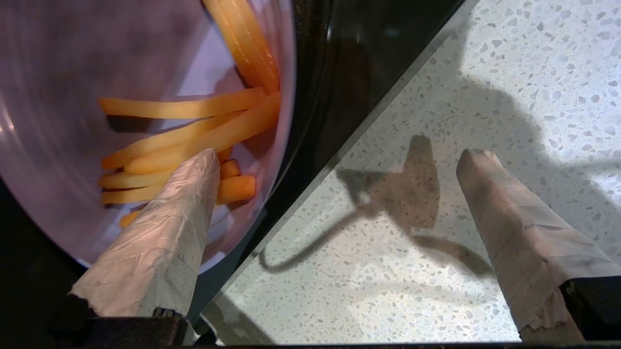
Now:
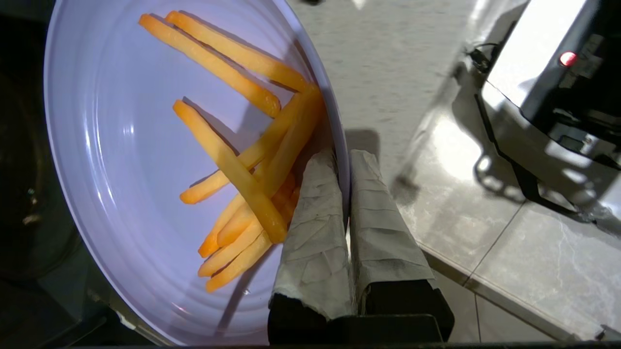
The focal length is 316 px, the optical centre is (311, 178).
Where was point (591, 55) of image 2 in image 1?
out of view
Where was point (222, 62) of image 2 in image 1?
out of view
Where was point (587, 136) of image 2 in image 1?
out of view
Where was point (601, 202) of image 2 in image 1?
out of view
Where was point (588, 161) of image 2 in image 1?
out of view
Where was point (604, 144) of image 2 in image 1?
out of view
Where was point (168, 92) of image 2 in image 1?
out of view
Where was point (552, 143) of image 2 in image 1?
out of view
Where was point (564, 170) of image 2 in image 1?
out of view
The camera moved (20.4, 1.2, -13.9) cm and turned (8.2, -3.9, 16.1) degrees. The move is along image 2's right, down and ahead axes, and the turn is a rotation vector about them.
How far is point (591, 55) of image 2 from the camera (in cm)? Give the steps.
Same point in image 1: out of view, so can't triangulate
Depth ~ 62.5 cm
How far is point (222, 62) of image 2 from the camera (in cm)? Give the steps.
Same point in image 1: out of view, so can't triangulate
Depth ~ 16.6 cm
